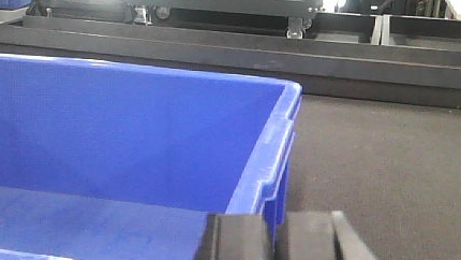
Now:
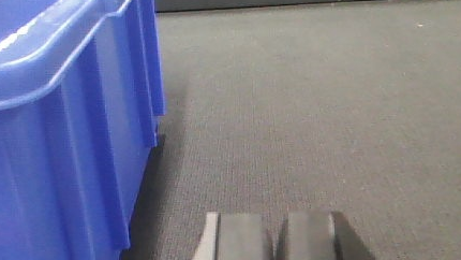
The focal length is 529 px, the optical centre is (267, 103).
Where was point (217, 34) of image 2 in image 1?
[335, 130]
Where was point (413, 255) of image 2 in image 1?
out of view
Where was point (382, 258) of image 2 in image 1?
out of view
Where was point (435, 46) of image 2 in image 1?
out of view
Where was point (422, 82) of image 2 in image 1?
out of view
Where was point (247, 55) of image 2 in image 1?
[360, 161]
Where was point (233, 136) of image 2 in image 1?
out of view
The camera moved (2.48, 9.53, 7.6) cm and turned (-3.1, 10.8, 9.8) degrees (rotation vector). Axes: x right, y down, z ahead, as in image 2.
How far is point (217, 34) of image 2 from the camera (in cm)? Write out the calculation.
Match in image 1: (335, 130)
Lens distortion: small
With the camera's turn undone = (335, 130) rotated by (3.1, -10.8, -9.8) degrees = (236, 98)
Shift in y = 98 - 34 = 64 px
Pixels from centre = 98 - 103 = -5 px
Depth = (focal length · move down - pixels from centre · move ahead) / shift = (529 · 9.53 - (-5) · 7.6) / 64 = (5041.37 - (-38)) / 64 = 5079.37 / 64 = 79.4 cm
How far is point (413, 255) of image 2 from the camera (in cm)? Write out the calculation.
Match in image 1: out of view, so can't triangulate
Depth ≈ 32.6 cm
